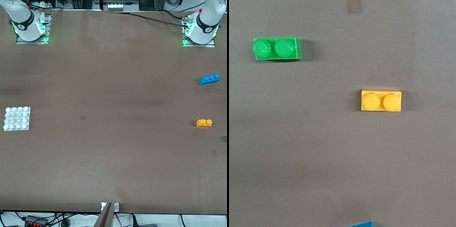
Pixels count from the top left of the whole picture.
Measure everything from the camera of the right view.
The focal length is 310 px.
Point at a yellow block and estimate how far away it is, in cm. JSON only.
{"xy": [381, 101], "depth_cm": 50.1}
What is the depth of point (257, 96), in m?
0.511
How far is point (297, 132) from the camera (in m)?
0.530
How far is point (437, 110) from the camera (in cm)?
52.8
